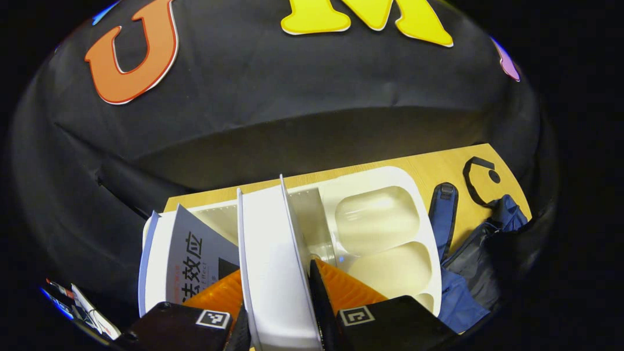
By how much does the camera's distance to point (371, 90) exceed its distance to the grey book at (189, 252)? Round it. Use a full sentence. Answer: The distance from the camera to point (371, 90) exceeds that to the grey book at (189, 252) by 18 cm.
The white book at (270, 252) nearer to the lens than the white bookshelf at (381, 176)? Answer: Yes.
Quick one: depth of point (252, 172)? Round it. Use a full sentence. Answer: The distance from the camera to point (252, 172) is 40 cm.
